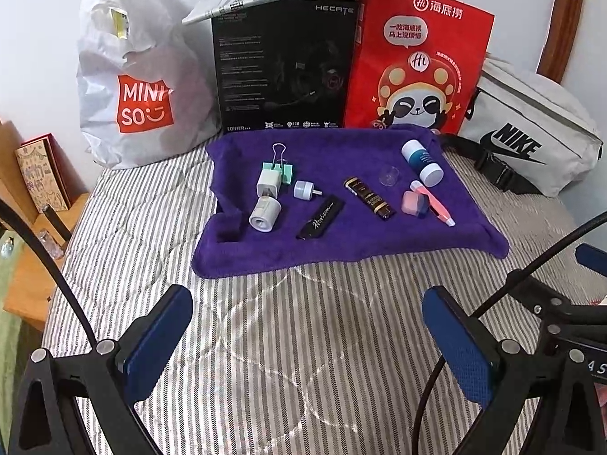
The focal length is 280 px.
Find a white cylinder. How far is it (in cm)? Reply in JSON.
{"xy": [265, 213], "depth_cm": 30.5}
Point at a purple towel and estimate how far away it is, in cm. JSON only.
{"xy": [323, 156], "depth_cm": 41.9}
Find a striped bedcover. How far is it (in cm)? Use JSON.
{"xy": [295, 374], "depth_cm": 21.8}
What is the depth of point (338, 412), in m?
0.19
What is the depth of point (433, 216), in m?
0.35
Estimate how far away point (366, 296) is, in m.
0.28
